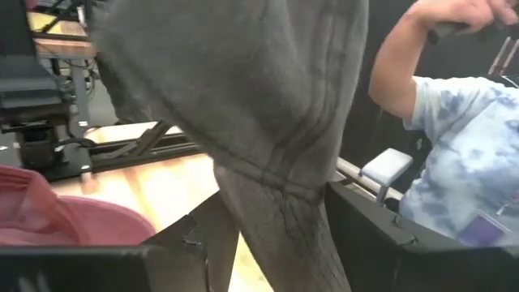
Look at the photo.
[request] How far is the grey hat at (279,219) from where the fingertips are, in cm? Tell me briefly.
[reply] The separation between the fingertips and the grey hat at (279,219) measures 1.2 cm.
